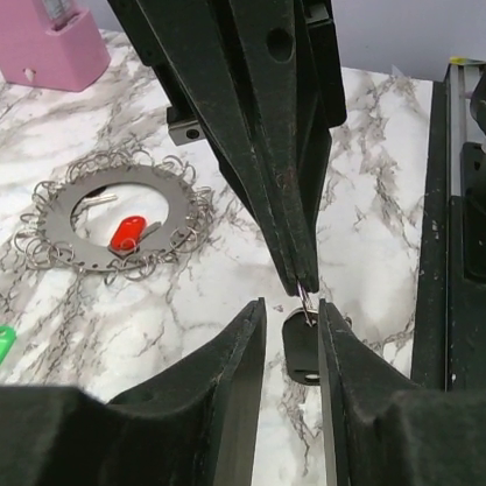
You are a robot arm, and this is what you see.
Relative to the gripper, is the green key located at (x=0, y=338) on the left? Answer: yes
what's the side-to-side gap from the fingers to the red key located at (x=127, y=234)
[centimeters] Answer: left by 15.3 centimeters
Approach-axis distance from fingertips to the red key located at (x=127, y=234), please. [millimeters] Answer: 188 millimeters
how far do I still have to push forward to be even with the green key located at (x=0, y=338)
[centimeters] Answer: 8.5 centimeters
